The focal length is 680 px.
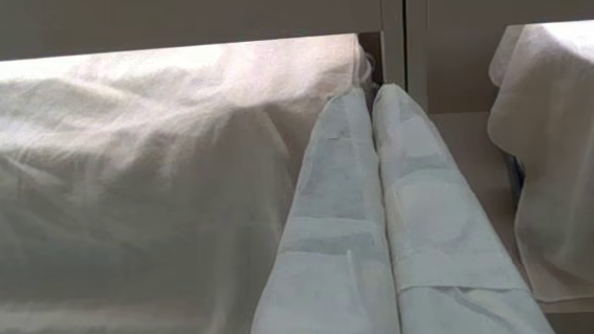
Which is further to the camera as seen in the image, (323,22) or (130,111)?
(130,111)

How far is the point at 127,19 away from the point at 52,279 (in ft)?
1.482

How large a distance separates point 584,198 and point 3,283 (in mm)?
689

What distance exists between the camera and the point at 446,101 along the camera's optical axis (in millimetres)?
990

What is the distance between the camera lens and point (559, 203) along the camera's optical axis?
0.758m

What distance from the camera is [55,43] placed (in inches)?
20.32

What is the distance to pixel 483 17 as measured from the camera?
1.603ft

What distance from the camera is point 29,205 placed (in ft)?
2.626

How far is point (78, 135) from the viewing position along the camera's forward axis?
2.581ft

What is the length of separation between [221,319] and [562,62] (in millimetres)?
472

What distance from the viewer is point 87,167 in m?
0.775

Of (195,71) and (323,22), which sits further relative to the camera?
(195,71)

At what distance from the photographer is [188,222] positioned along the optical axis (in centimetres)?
77.8

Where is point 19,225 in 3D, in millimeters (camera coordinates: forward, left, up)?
(814, 327, -69)

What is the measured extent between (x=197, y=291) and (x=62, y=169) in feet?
0.685

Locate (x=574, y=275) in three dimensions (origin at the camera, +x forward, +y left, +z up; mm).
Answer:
(767, -315, -123)

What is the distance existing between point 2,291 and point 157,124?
30.2 centimetres

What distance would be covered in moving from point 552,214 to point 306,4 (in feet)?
1.431

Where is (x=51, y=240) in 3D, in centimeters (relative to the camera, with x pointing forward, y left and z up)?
(81.5, 28.9, -8.6)

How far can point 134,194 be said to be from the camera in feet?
2.538
